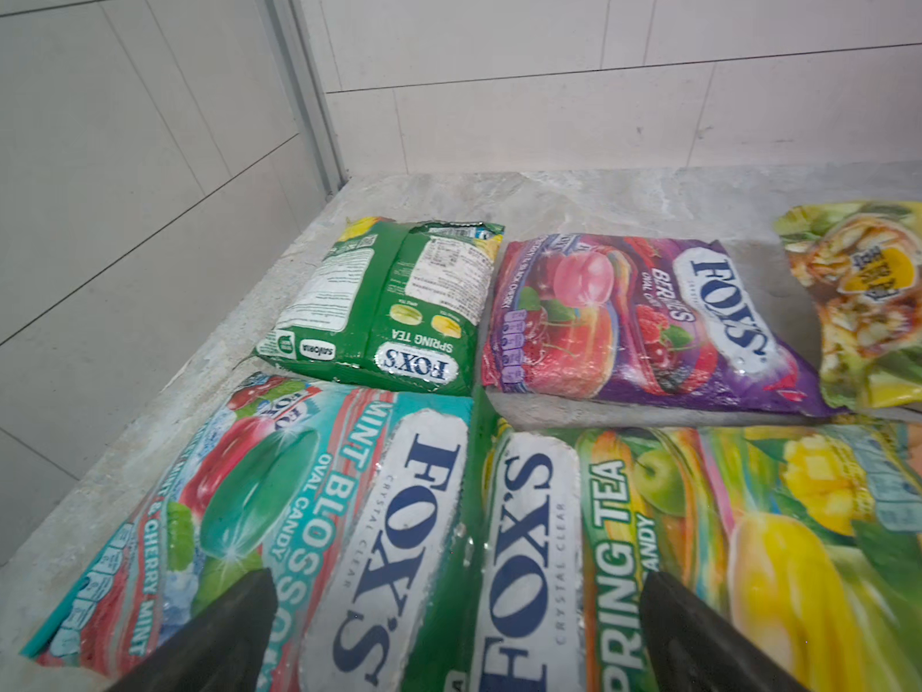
Q: Up or down in my own frame, to aim at the green Spring Tea packet @ <383, 307>? Answer in a sentence.
A: Head up to aim at the green Spring Tea packet @ <383, 307>.
Q: tcp to the yellow-green Spring Tea packet @ <760, 540> along the approach axis, how far
(Unit: centimetres) Tell me briefly.
A: 1.9 centimetres.
Q: Vertically, in the tool's frame, how far is it from the tool tip's line to the yellow snack packet @ <907, 312>, in centimetres? Tell me briefly.
A: Around 3.5 centimetres up, I think.
Q: Sighting down the gripper, is the teal Mint Blossom packet @ <279, 508> within 3.8 centimetres of that line? (Y/N)
A: N
